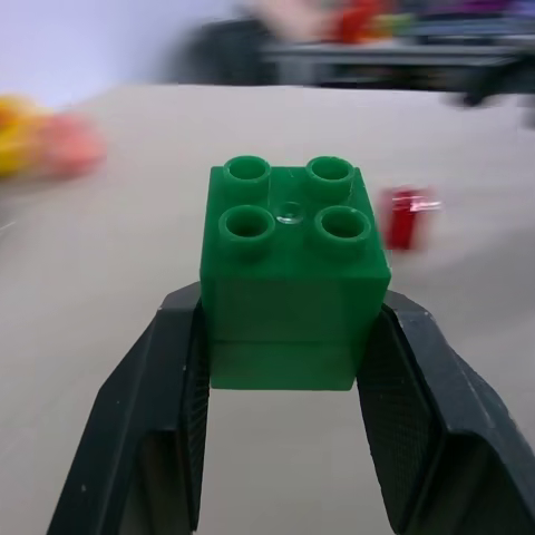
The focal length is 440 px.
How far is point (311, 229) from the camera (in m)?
0.079
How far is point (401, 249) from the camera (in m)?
0.344
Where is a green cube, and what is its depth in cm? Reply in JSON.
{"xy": [295, 273], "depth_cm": 7.6}
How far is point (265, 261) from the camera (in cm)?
7.8
